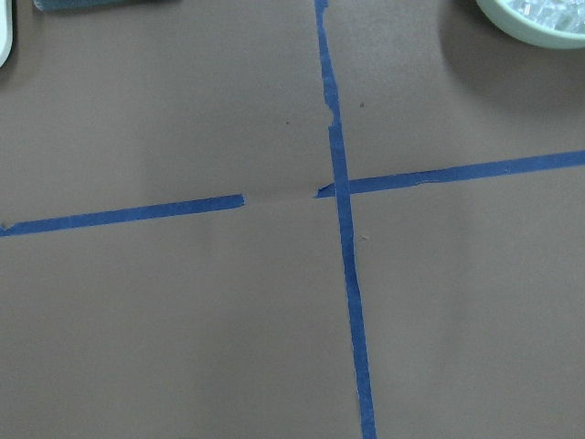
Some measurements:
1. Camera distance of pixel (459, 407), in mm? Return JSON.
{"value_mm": 289}
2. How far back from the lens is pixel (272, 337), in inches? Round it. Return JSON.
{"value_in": 12}
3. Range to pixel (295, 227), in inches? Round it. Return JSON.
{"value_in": 12}
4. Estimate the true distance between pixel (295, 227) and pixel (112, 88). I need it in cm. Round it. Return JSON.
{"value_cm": 18}
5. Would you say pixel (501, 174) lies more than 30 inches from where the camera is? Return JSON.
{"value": false}
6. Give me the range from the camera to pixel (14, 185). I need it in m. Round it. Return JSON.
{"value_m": 0.33}
